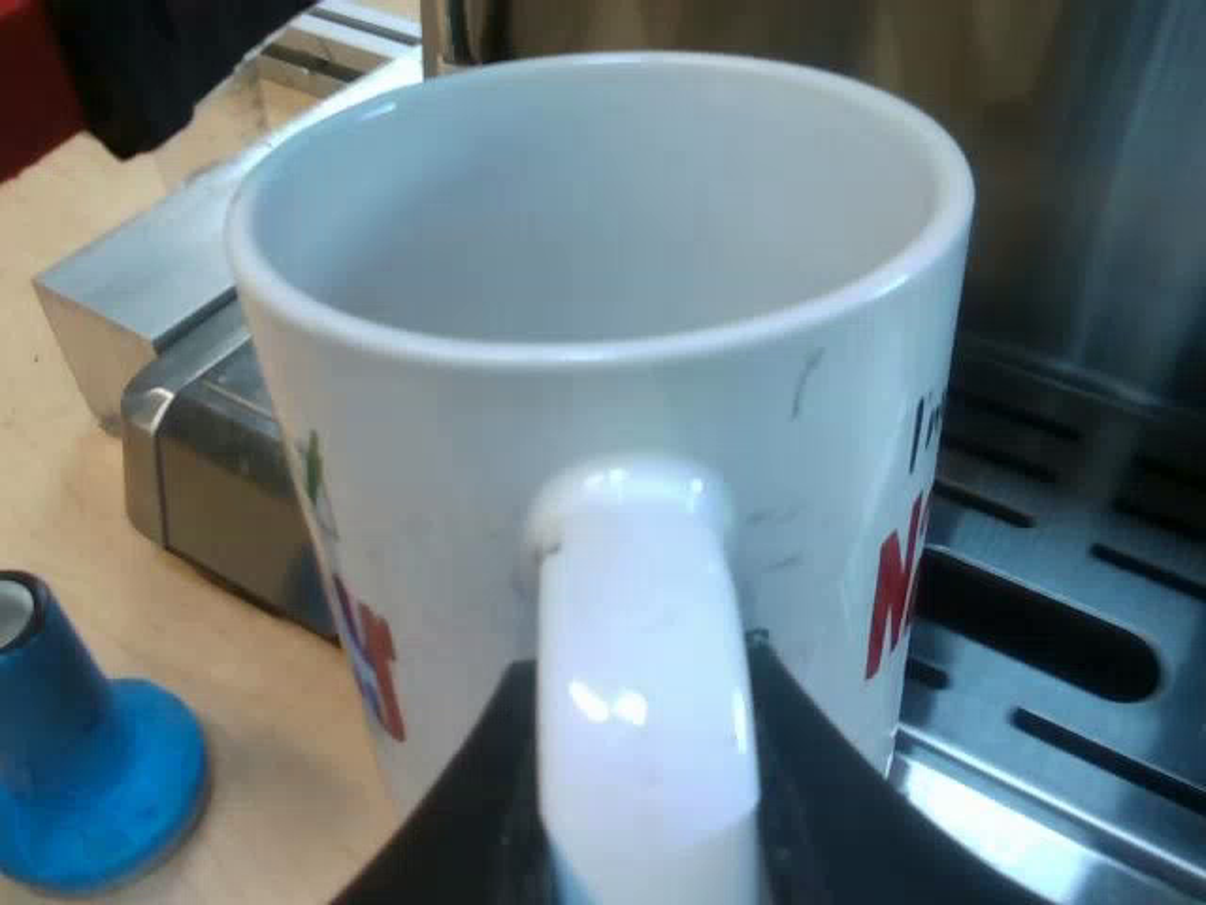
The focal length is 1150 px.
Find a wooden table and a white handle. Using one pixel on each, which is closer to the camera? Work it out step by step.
Wooden table: at (78, 434), depth ≈ 35.6 cm
White handle: at (639, 698), depth ≈ 8.7 cm
Compare the depths: 8.7 < 35.6
Closer: white handle
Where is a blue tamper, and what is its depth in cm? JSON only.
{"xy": [83, 753], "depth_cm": 24.2}
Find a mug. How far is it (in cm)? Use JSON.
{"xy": [472, 474], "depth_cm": 10.8}
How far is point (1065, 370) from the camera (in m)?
0.28
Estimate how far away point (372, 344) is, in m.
0.10
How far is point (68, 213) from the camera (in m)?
0.44
